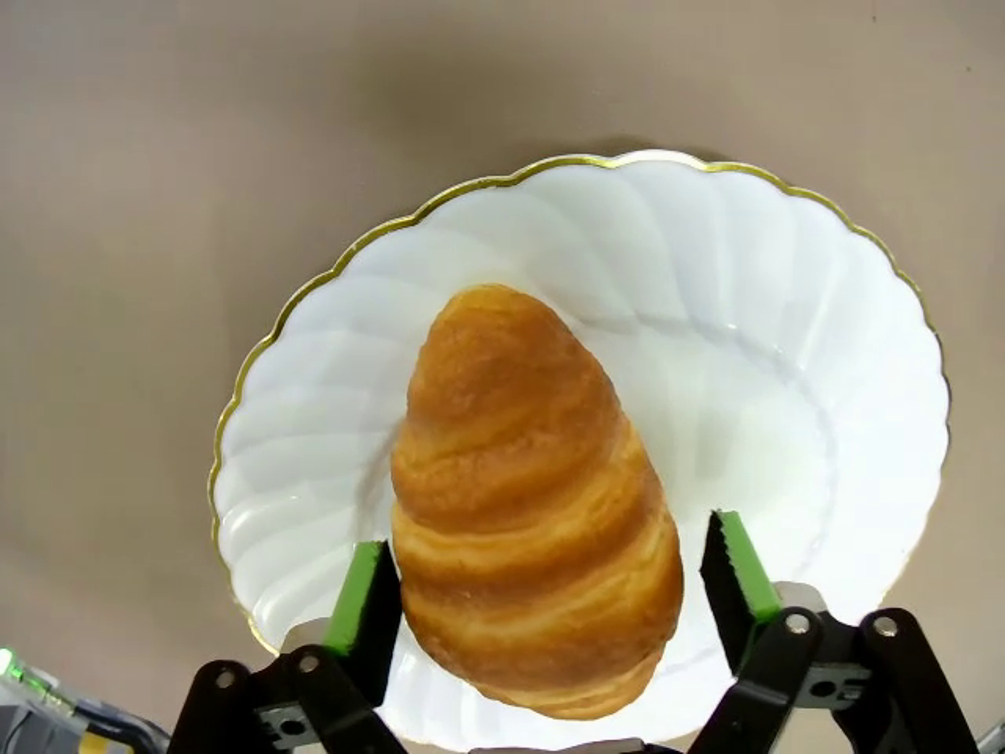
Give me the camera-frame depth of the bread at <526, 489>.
Close to 9.8 cm.
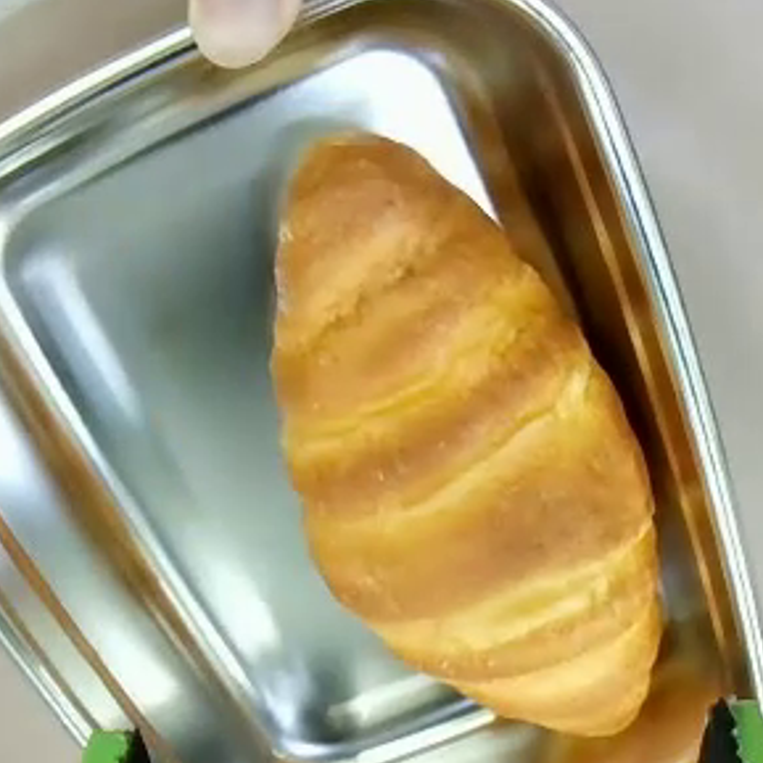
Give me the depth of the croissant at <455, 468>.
Close to 16.5 cm.
